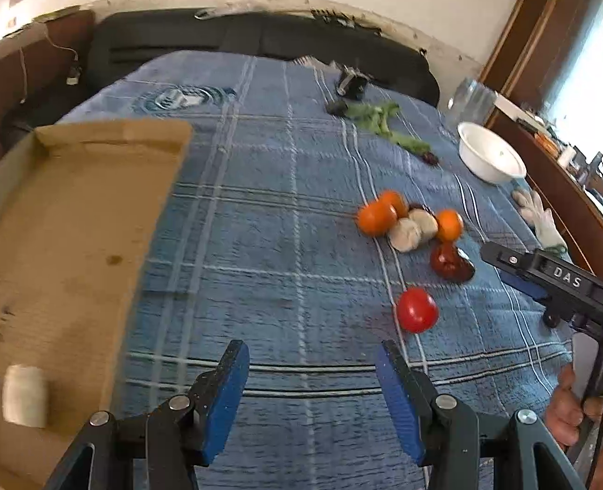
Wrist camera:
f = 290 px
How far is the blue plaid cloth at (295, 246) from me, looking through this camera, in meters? ~0.218 m
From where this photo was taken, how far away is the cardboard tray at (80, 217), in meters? ~0.180 m
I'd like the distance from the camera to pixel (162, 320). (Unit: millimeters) ~153 mm
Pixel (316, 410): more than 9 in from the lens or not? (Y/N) N
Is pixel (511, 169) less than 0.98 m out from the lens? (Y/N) Y
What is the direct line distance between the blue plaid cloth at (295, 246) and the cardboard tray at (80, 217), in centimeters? ~17.8 cm
